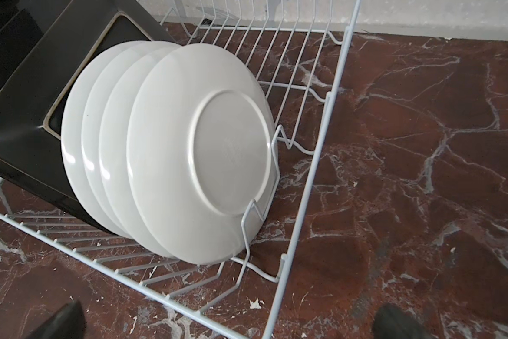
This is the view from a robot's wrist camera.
**Distance from the jaw tips to the round plates at (179, 157) along the approach axis? I need it in cm. Roughly is fine.**
15 centimetres

**Would the tool's pointing direction hit within 3 centimetres of the round plates at (179, 157)?**
No

